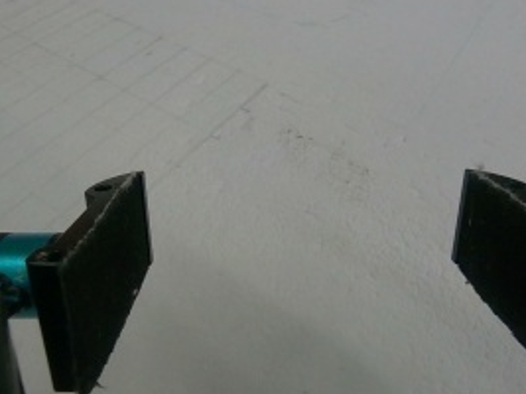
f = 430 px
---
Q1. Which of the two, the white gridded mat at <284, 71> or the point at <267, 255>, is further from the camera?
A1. The white gridded mat at <284, 71> is deeper.

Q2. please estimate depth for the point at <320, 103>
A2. It's 21.8 centimeters away.

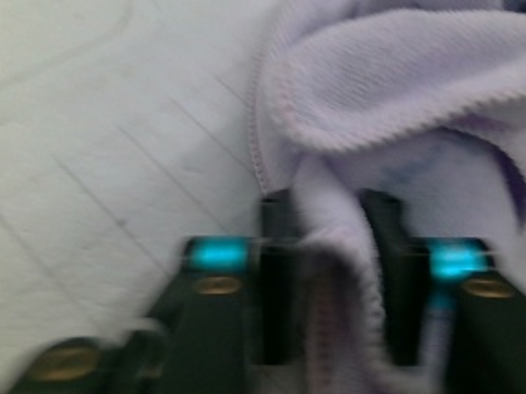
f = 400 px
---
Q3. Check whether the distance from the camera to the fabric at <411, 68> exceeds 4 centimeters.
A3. yep

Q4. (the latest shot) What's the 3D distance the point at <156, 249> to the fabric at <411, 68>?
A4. About 7.8 centimeters apart.

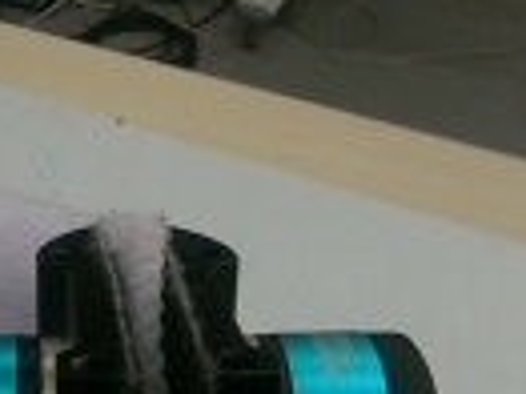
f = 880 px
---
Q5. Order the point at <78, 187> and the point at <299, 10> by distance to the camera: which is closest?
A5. That's the point at <78, 187>.

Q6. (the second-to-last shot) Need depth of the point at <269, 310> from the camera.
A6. I'd estimate 7.6 centimeters.

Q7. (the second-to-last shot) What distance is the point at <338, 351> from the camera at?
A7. That's 8.2 centimeters.

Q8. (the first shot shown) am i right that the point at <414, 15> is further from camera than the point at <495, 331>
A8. yep

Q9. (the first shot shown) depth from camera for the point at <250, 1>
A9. It's about 28.3 centimeters away.

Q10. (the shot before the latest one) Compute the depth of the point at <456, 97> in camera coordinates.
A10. 8.8 centimeters.

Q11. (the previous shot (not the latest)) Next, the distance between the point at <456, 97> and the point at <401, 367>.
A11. ~6.0 centimeters

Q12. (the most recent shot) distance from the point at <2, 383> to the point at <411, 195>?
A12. I'd say 28.8 centimeters.

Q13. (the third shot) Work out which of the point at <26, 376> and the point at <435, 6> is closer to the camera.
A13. The point at <26, 376> is the nearer one.

